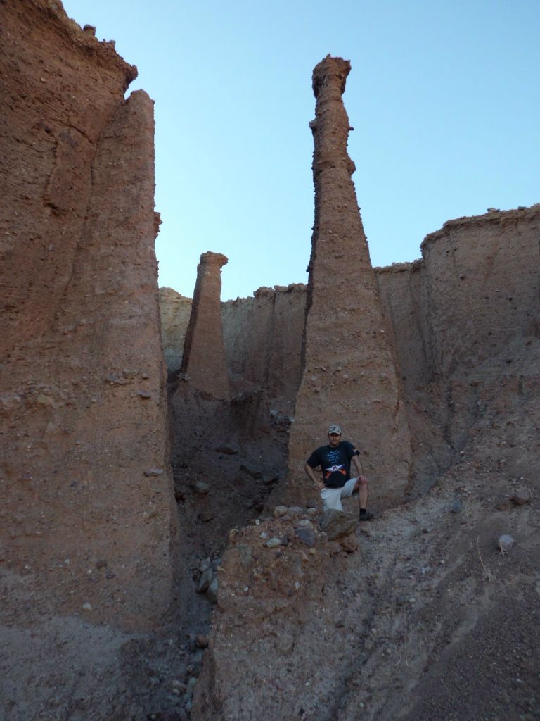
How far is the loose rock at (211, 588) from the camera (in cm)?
525.8
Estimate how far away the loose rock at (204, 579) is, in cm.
557.4
